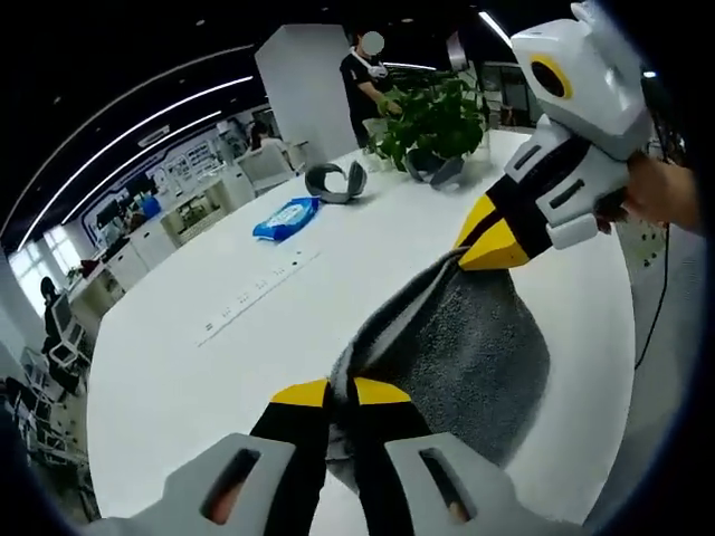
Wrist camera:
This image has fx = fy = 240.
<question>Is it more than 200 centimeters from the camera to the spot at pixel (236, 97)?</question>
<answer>Yep.</answer>
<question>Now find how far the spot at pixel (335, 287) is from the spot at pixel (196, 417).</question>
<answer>29.0 centimeters.</answer>
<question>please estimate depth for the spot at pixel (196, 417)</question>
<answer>22.4 centimeters.</answer>
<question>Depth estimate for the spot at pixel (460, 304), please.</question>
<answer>14.8 centimeters.</answer>
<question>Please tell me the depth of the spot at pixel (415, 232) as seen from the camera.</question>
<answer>42.8 centimeters.</answer>
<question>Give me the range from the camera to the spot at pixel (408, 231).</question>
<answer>43.6 centimeters.</answer>
